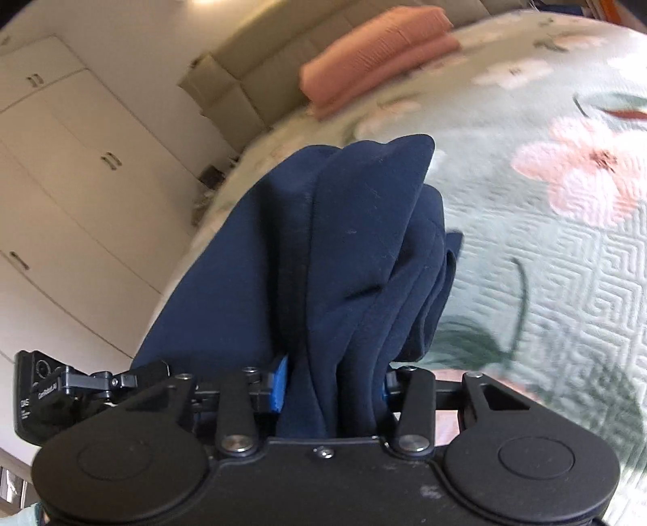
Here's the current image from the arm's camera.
Prompt: The surface at (136, 308) is how far from the camera?
Response: It's 1330 mm away.

Prompt: Find the padded headboard. Give the pixel, then the depth in millimetres.
Response: (251, 77), 1299 mm

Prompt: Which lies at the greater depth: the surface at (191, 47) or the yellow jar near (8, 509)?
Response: I can't find the yellow jar in this picture.

Prompt: Camera distance of the floral quilted bedspread near (566, 259)?
Response: It's roughly 196 mm from the lens.

